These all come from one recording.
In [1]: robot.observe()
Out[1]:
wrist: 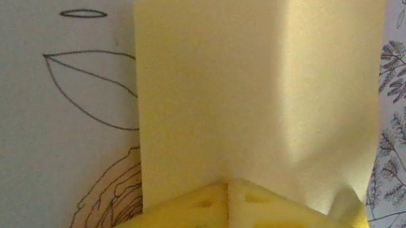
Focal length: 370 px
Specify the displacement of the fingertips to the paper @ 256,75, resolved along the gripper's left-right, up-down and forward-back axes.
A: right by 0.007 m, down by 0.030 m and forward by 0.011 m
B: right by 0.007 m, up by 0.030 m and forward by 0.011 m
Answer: B
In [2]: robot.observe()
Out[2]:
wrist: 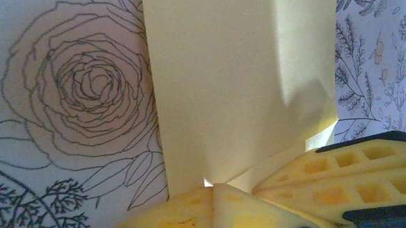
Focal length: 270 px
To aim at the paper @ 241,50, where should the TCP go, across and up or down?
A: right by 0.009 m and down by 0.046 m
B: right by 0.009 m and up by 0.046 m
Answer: B
